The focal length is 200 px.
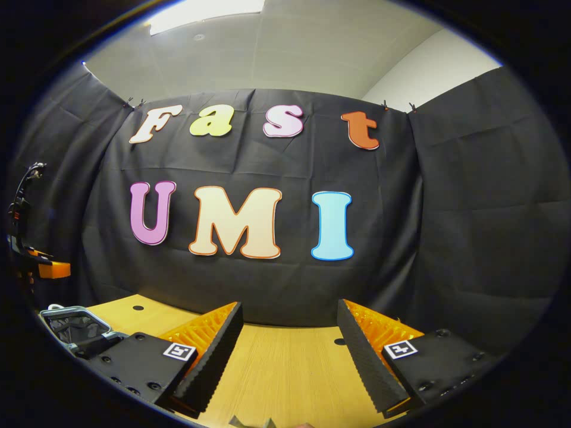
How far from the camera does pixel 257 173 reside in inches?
29.49

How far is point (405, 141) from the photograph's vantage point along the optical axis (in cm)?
82.5

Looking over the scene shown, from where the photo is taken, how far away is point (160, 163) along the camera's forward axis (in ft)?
2.35

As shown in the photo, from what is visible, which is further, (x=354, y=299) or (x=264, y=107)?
(x=264, y=107)

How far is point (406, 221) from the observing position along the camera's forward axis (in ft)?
2.48

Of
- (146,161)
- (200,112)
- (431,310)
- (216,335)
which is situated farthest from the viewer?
(200,112)

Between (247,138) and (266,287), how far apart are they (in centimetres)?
71.5

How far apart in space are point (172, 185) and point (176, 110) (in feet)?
1.92

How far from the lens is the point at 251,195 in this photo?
72.9 centimetres

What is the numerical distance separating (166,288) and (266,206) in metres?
0.59

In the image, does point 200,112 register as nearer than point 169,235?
No

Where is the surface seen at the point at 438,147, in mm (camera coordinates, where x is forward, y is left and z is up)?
(673, -768, 391)

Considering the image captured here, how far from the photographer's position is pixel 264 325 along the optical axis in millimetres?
658

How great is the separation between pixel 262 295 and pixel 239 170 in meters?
0.57

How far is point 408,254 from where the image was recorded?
0.73m

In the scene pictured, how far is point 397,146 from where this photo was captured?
0.81 metres

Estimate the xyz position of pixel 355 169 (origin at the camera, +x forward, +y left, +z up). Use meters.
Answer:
(0.777, -0.310, 0.227)

